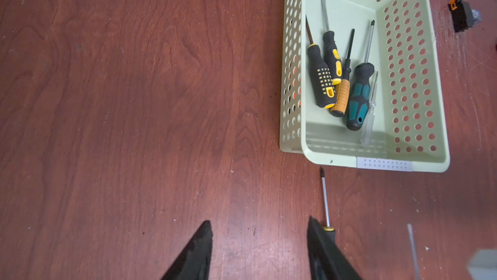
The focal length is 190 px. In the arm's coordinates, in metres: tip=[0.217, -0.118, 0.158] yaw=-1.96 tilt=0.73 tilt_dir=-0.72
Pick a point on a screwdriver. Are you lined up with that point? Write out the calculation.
Screwdriver: pixel (359, 102)
Going straight down, the gripper lands at: (226, 188)
Gap right in the picture: about 0.190 m
Gap up in the picture: about 0.110 m
Picture right, in the arm's axes = (cos(yaw), sin(yaw)) = (cos(-1.96), sin(-1.96)) = (-0.379, -0.925)
Picture up, in the arm's axes = (-sin(yaw), cos(yaw)) = (0.925, -0.379)
Move = gap right * picture right + gap up * picture up = 0.190 * (-0.379, -0.925) + 0.110 * (0.925, -0.379) = (0.030, -0.217) m
Goal = tip + move = (0.217, -0.118) + (0.030, -0.217) = (0.247, -0.335) m
Length of the move = sqrt(0.030^2 + (-0.217)^2) = 0.219 m
Lined up (within 0.02 m)? 0.219 >= 0.02, so no
